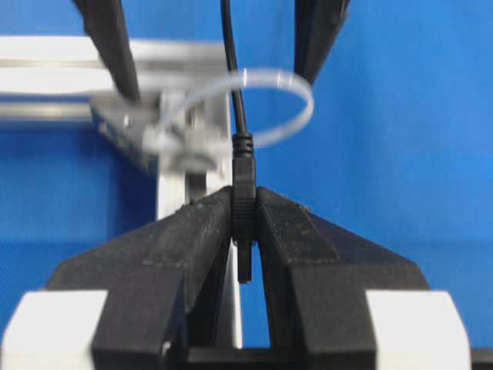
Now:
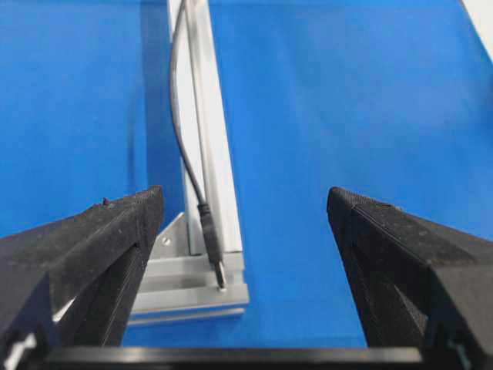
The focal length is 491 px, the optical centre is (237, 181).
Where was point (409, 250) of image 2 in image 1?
on the gripper
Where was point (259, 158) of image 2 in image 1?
out of view
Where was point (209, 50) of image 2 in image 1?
out of view
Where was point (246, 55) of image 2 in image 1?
out of view
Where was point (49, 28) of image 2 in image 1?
out of view
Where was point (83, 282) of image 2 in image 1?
on the gripper
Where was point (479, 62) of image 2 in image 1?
out of view
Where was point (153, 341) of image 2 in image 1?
out of view
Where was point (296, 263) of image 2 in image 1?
out of view
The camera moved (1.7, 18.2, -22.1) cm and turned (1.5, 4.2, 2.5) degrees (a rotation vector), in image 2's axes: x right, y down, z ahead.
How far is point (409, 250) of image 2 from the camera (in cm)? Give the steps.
Match in image 1: it moves with the camera, so can't triangulate
Depth by eye ≈ 9.3 cm
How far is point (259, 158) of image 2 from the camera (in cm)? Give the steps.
Match in image 1: out of view, so can't triangulate
Depth by eye ≈ 35.3 cm
